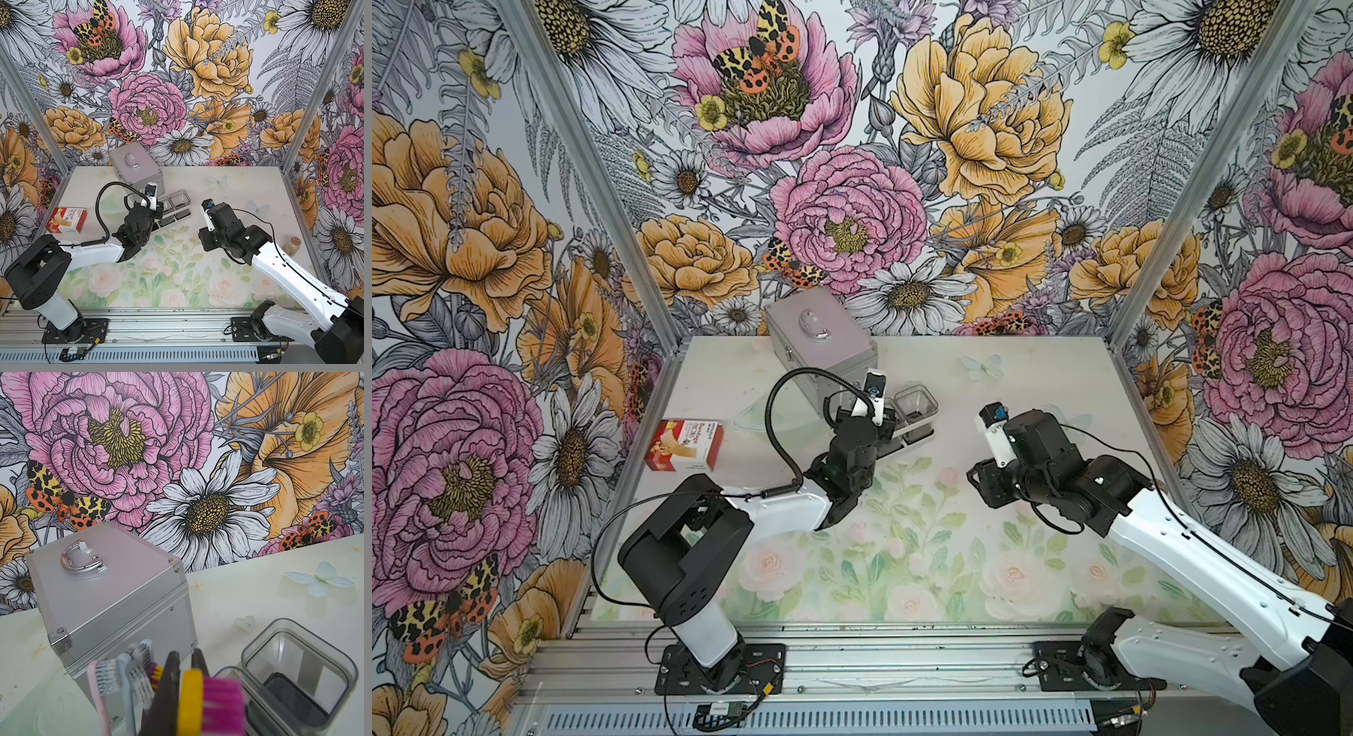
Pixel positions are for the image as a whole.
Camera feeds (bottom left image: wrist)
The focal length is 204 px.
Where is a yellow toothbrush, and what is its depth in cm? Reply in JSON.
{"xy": [191, 699], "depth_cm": 6.4}
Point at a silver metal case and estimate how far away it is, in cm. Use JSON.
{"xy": [108, 592], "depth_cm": 23.1}
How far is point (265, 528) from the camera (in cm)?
50.3
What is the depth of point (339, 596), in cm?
37.6
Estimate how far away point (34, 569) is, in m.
0.302
